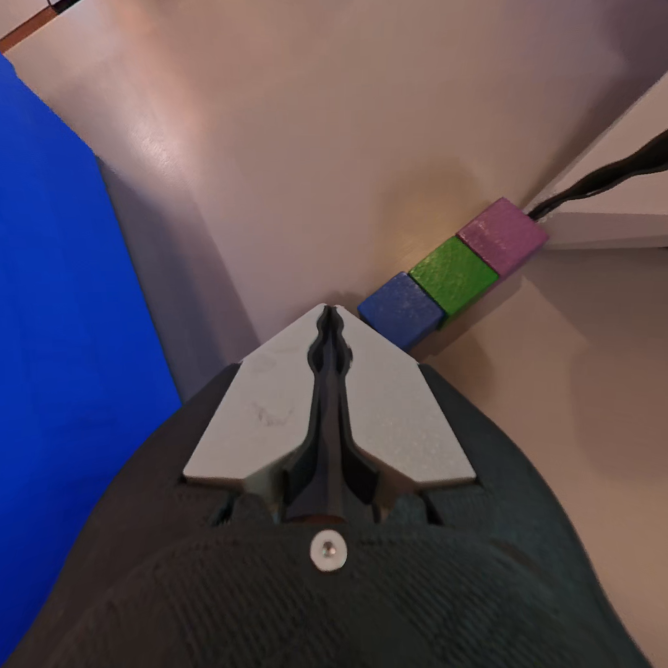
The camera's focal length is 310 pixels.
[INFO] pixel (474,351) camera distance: 5.5 in
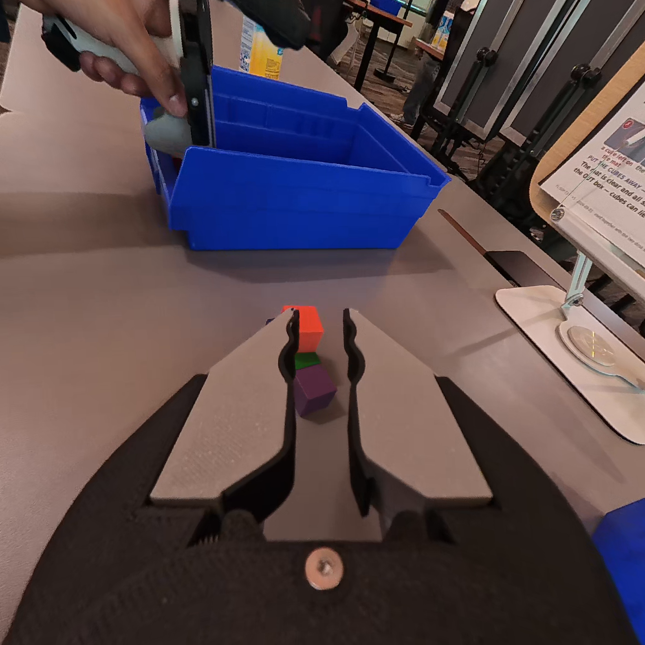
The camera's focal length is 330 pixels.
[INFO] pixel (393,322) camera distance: 13.5 in
